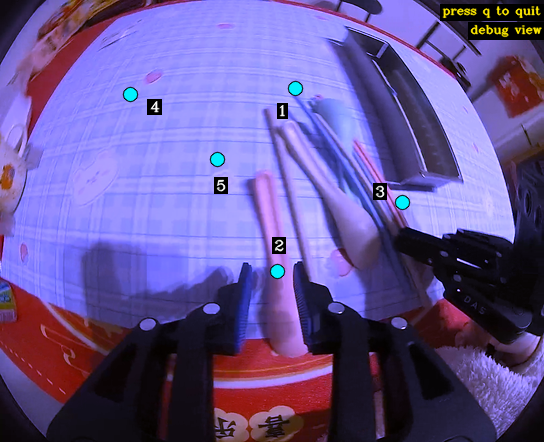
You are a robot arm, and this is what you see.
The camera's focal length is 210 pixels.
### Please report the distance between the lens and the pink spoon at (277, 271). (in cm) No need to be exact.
15 cm.

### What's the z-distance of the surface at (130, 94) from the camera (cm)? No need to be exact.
17 cm.

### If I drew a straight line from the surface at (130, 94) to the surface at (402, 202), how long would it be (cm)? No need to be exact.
33 cm.

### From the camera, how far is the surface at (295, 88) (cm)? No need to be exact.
20 cm.

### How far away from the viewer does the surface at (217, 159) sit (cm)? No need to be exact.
17 cm.

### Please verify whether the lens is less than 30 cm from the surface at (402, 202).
Yes.

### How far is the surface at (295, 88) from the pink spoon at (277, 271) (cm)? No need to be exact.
19 cm.

